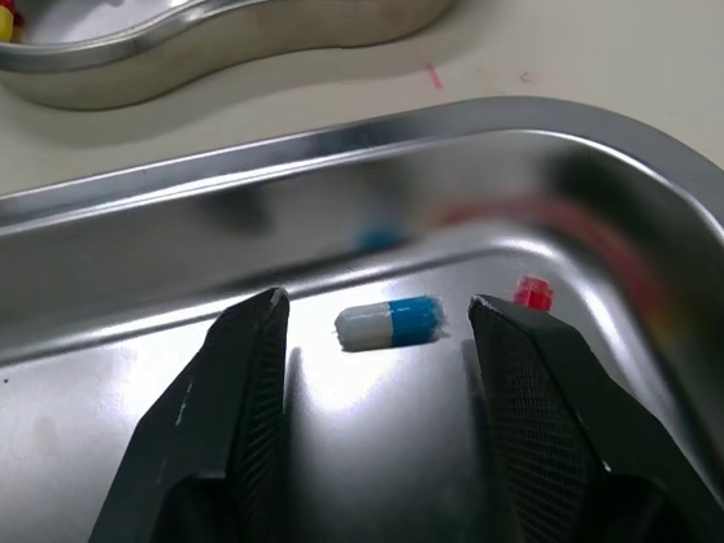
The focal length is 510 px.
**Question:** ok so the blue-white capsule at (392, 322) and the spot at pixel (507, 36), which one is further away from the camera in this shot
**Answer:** the spot at pixel (507, 36)

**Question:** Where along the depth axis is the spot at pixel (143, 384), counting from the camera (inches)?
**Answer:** 4.3 inches

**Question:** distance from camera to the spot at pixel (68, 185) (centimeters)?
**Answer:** 10.2 centimeters

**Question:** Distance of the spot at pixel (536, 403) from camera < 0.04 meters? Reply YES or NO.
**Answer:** NO

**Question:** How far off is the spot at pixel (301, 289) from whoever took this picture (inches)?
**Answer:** 4.6 inches

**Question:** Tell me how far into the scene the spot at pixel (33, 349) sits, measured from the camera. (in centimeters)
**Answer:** 11.0 centimeters

